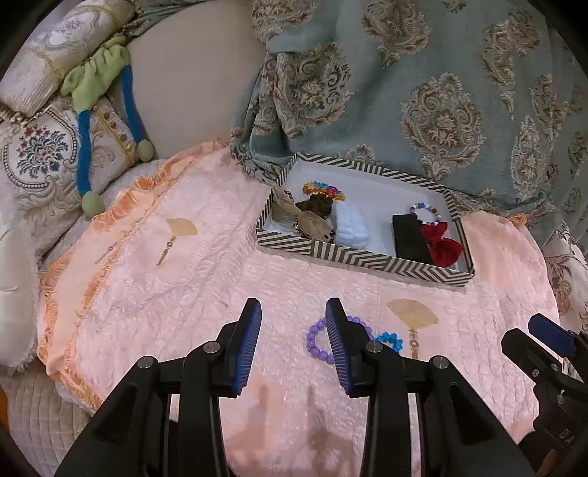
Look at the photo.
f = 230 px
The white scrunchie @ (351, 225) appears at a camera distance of 0.304 m.
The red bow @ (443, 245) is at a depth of 0.296 m.
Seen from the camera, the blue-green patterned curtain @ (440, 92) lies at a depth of 0.326 m.
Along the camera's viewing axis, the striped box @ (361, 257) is 0.282 m out.
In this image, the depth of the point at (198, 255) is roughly 0.309 m.
